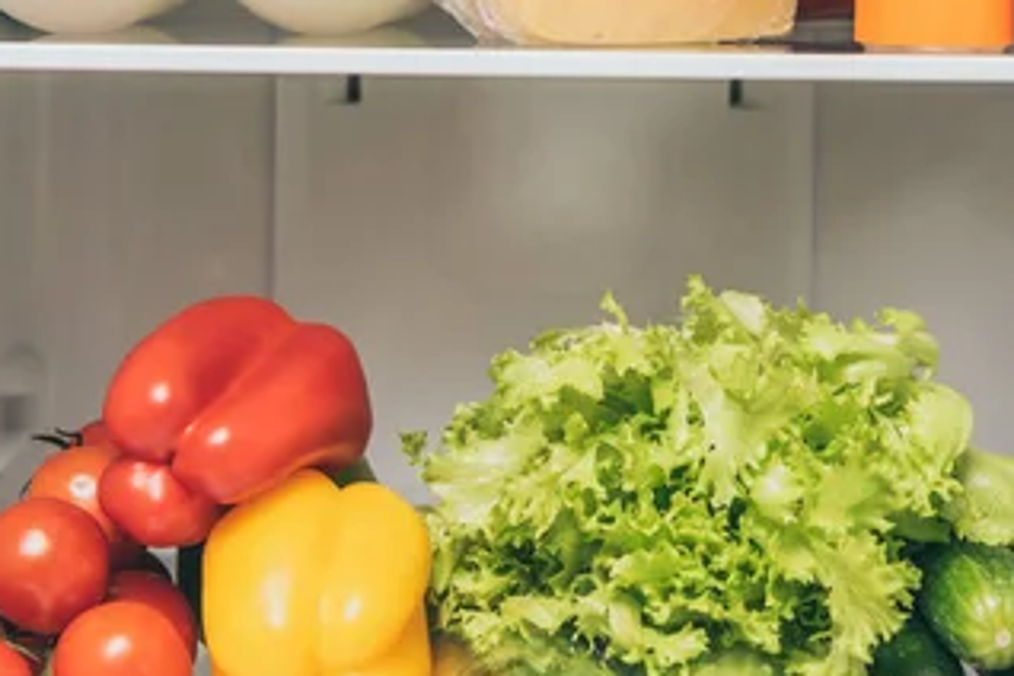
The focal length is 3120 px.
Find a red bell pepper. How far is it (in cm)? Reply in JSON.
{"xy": [227, 416], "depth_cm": 115.9}
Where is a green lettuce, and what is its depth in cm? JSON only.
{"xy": [712, 569], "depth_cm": 110.8}
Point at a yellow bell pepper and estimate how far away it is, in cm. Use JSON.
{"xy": [317, 617], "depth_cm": 112.0}
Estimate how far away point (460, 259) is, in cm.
138.8
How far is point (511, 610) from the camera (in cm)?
112.1
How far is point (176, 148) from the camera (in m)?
1.386
